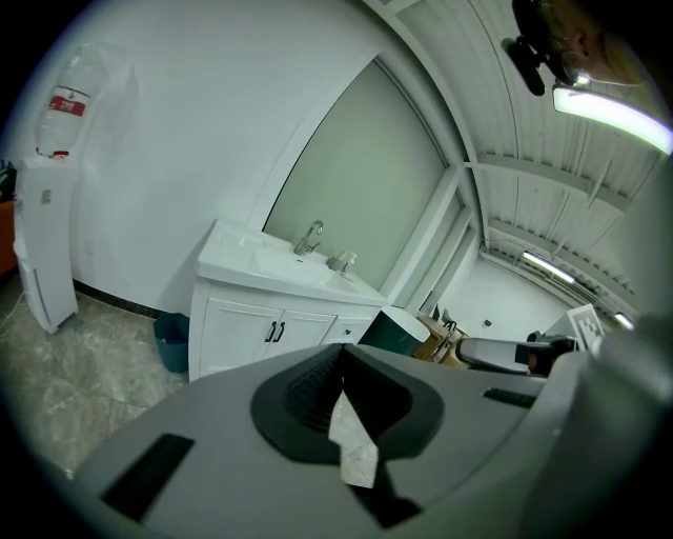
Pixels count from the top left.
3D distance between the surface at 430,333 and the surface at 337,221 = 189.1 cm
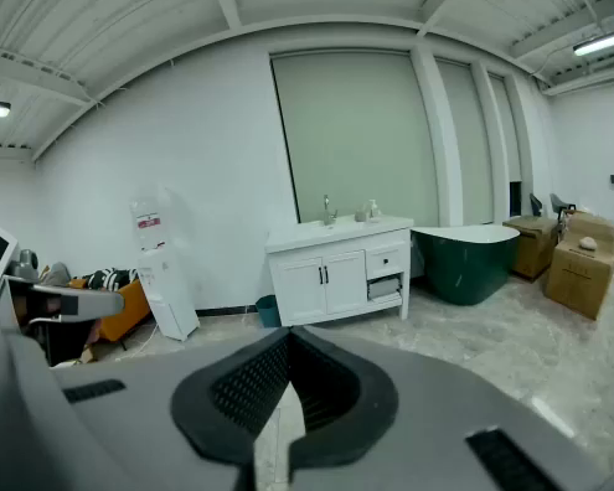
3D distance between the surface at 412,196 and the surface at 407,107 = 98.7 cm
